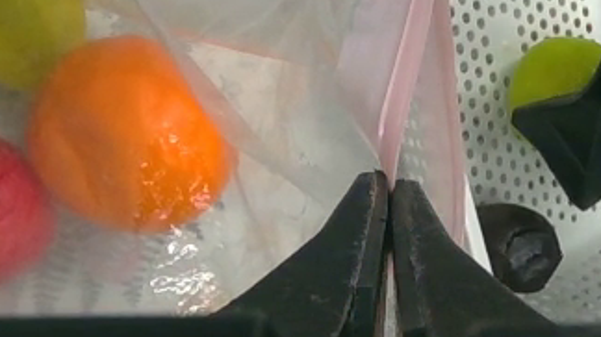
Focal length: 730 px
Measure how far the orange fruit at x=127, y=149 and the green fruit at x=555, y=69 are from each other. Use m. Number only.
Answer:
0.266
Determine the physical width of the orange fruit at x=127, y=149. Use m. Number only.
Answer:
0.067
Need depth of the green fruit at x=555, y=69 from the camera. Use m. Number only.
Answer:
0.448
